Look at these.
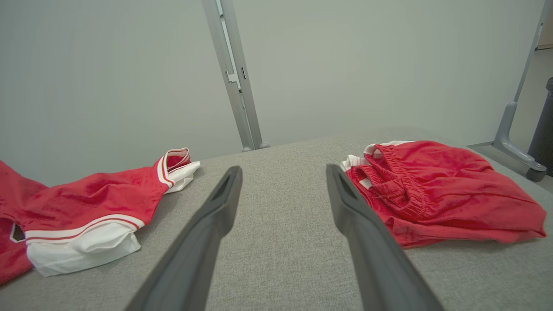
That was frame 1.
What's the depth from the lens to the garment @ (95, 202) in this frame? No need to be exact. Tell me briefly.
29cm, roughly.
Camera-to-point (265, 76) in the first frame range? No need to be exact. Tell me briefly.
Estimated at 67cm.
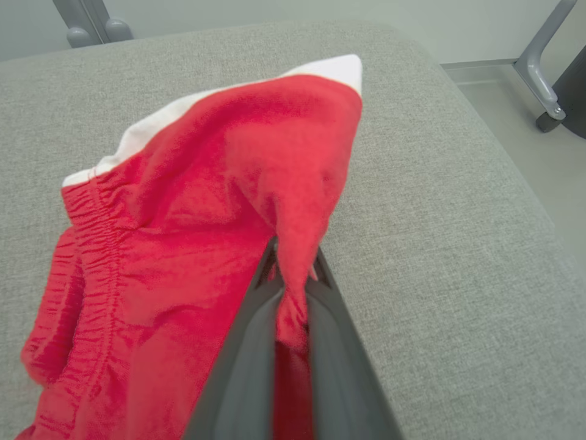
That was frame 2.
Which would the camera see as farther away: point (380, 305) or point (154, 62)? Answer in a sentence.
Point (154, 62), it's more distant.
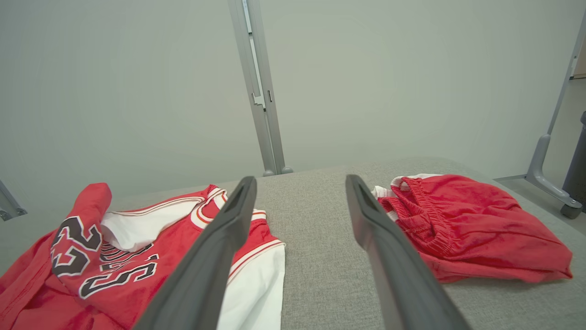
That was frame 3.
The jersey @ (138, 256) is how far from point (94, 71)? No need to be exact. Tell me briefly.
Somewhere around 65cm.
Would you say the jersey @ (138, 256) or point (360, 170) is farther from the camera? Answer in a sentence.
Point (360, 170) is further.
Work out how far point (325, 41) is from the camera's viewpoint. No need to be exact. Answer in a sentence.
The camera is 64cm from point (325, 41).
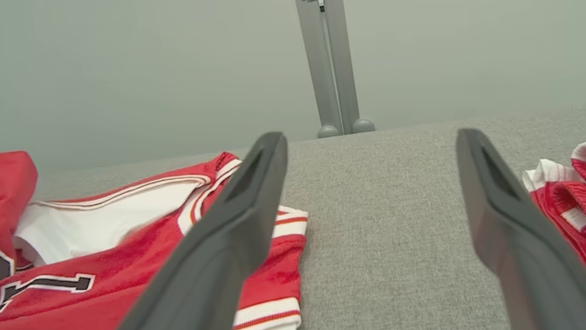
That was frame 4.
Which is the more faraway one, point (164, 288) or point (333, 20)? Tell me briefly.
point (333, 20)
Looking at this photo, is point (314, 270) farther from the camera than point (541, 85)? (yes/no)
no
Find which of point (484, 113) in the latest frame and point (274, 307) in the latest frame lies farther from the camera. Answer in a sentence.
Point (484, 113) in the latest frame is the farther one.
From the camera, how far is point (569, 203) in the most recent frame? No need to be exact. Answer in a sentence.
Its depth is about 28cm.
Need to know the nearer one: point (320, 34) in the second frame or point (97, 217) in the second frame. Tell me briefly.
Closer: point (97, 217) in the second frame
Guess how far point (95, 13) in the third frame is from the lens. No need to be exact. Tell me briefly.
Depth: 57cm.
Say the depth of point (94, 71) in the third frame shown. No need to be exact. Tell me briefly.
Roughly 63cm.
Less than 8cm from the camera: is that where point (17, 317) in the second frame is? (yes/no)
no
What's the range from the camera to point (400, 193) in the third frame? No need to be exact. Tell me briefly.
31cm or so.
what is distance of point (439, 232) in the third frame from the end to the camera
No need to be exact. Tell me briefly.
Depth: 19cm.
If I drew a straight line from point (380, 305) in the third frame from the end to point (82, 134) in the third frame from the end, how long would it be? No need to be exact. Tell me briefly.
Looks like 24cm.
